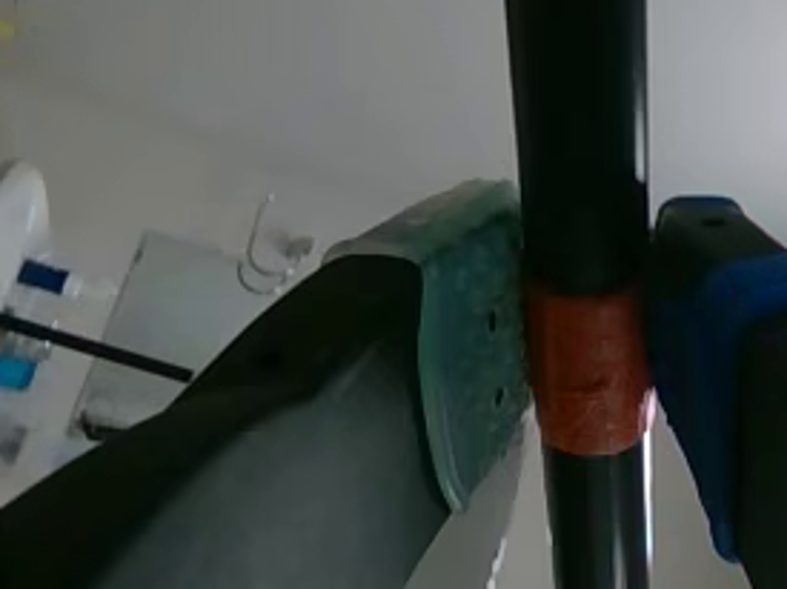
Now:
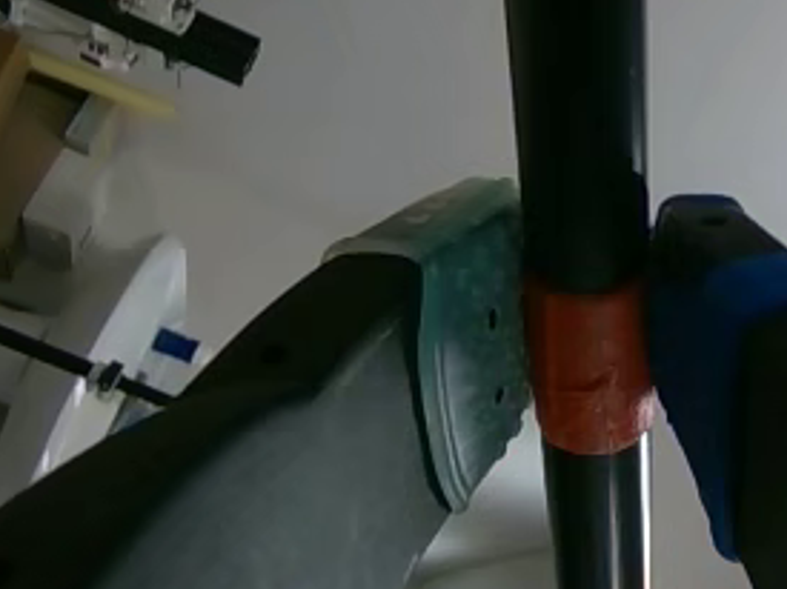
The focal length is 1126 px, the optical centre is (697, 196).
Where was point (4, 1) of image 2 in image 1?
out of view
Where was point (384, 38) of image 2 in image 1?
out of view
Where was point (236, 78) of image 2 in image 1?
out of view
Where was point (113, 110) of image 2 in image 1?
out of view
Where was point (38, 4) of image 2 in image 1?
out of view
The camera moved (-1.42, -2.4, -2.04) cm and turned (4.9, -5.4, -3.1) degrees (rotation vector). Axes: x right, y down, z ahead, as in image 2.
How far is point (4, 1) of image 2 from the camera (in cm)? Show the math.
Same point in image 1: out of view, so can't triangulate
Depth by eye: about 177.4 cm
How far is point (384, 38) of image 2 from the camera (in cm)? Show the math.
Same point in image 1: out of view, so can't triangulate
Depth by eye: about 180.0 cm
